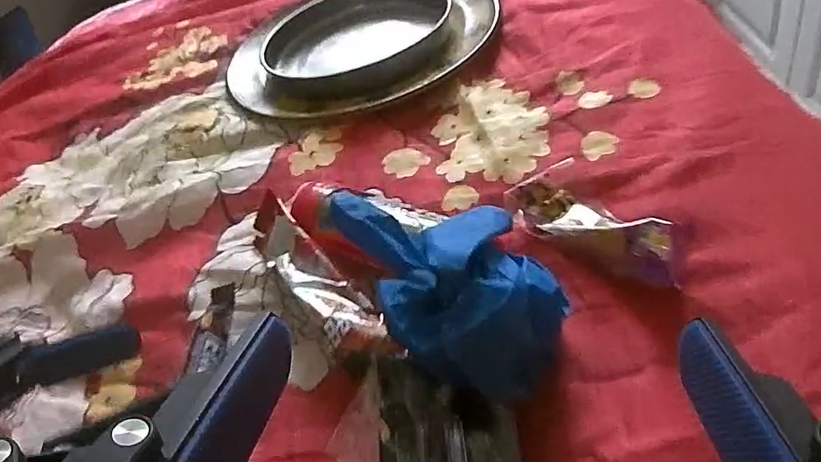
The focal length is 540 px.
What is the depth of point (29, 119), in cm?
39.1
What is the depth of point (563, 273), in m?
0.210
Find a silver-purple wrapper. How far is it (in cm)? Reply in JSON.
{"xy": [602, 234], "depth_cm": 20.4}
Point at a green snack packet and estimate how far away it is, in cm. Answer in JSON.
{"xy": [448, 460], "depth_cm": 14.2}
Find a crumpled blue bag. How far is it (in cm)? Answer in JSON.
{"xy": [472, 297], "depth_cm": 15.4}
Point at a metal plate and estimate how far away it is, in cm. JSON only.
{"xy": [364, 42], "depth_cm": 36.8}
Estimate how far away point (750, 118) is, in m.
0.247
